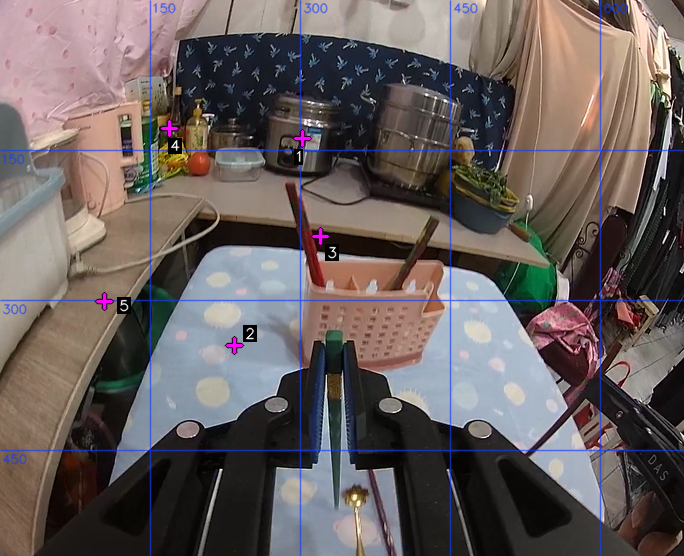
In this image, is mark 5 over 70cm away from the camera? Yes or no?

no

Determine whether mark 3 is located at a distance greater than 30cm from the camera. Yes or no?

yes

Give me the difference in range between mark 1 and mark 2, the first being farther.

Close to 41.7cm.

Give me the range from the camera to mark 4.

Roughly 74.5cm.

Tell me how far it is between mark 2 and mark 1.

Roughly 67.4cm.

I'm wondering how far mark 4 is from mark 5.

About 72.7cm, straight-line.

